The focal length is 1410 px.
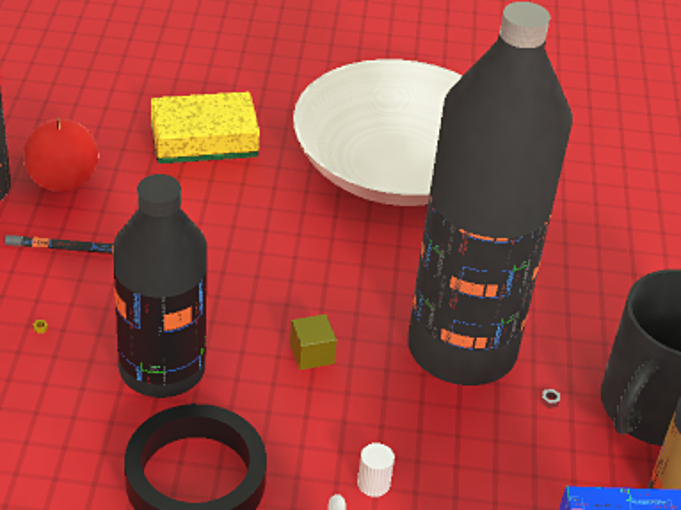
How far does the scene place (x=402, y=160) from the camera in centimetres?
127.7

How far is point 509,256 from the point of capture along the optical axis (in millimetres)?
999

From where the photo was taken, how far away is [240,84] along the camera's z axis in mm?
1349

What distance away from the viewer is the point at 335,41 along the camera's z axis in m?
1.411

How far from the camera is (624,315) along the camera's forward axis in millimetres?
1033

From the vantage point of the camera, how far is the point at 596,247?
1.217 meters

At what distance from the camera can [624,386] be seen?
3.439 ft

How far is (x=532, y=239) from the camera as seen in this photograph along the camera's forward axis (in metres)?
0.998
